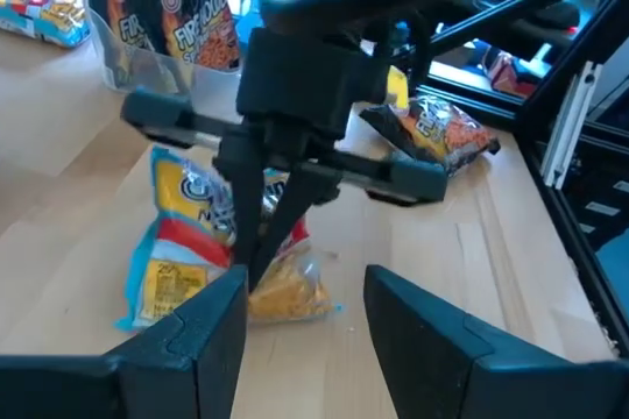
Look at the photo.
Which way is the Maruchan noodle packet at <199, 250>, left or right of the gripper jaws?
left
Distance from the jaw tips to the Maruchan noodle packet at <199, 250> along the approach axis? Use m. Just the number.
0.113
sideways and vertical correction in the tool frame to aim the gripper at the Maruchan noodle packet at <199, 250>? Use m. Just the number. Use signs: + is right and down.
-0.054, 0.045
